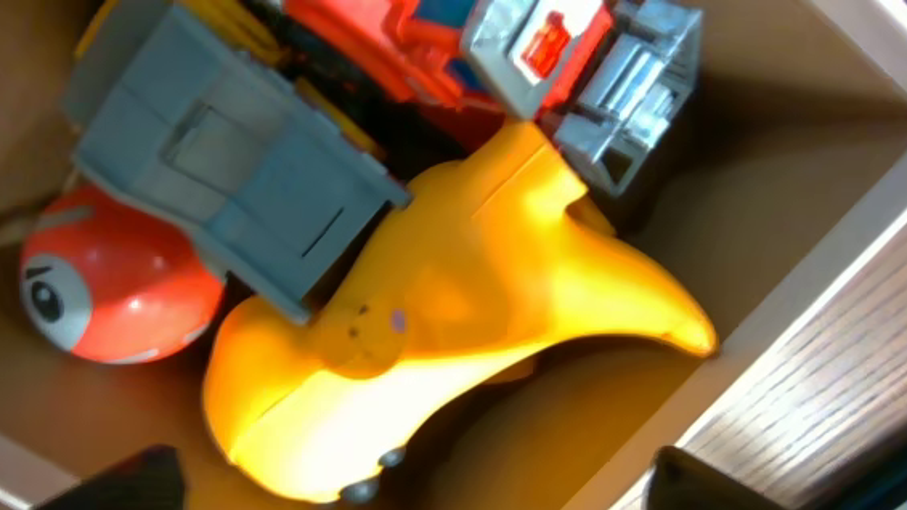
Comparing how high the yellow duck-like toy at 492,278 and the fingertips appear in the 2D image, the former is higher.
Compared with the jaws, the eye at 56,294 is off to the left.
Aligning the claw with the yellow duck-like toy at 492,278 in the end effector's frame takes 19 mm to the right and 24 mm up.
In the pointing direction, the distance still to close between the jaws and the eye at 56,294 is 52 mm.
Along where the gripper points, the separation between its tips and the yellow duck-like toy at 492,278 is 33 mm.
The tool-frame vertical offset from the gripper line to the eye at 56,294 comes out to 10 mm up.
